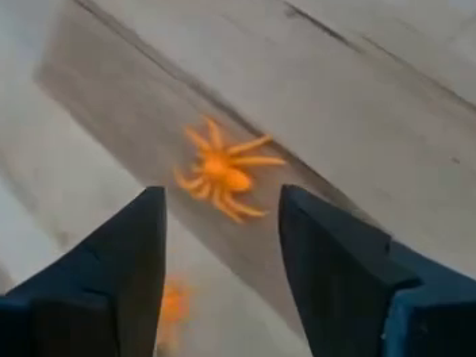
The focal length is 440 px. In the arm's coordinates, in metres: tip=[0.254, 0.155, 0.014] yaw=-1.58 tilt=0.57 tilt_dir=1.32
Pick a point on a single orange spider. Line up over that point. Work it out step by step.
Single orange spider: at (222, 172)
Spot straight below the gripper: (263, 178)
Offset right in the picture ≈ -0.012 m
Offset up in the picture ≈ 0.000 m
Picture right, in the arm's axes = (cos(yaw), sin(yaw)) = (cos(-1.58), sin(-1.58)) = (-0.009, -1.000)
Picture up, in the arm's axes = (-sin(yaw), cos(yaw)) = (1.000, -0.009)
Move = offset right × picture right + offset up × picture up = -0.012 × (-0.009, -1.000) + 0.000 × (1.000, -0.009) = (0.000, 0.012) m
Target = tip + move = (0.254, 0.155) + (0.000, 0.012) = (0.254, 0.167) m
Length of the move = √(0.000² + 0.012²) = 0.012 m
Lined up already (within 0.02 m)? 0.012 < 0.02, so yes
